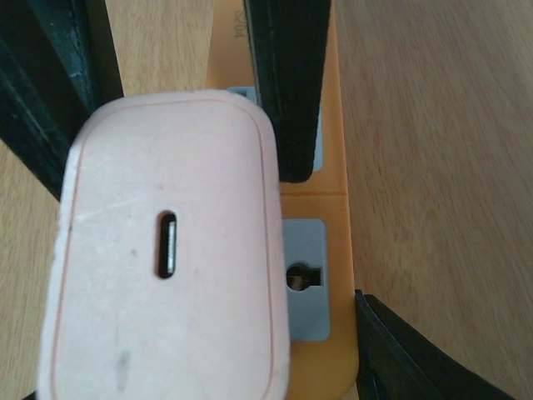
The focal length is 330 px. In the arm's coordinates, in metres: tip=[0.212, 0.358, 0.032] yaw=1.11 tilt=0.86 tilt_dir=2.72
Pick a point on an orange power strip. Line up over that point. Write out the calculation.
Orange power strip: pixel (325, 367)
Where the gripper would land: (266, 313)
Error right in the image ≈ 0.015 m
Error up in the image ≈ -0.013 m
Image right, in the arm's axes = (cos(yaw), sin(yaw)) = (cos(1.11), sin(1.11)) = (0.445, 0.896)
Image up, in the arm's axes = (-sin(yaw), cos(yaw)) = (-0.896, 0.445)
Move = error right × image right + error up × image up = 0.015 × (0.445, 0.896) + (-0.013) × (-0.896, 0.445) = (0.018, 0.008) m
Target = tip + move = (0.212, 0.358) + (0.018, 0.008) = (0.230, 0.366) m
Distance to move = √(0.018² + 0.008²) = 0.01970 m
Lined up already (within 0.02 m)? 0.01970 < 0.02, so yes
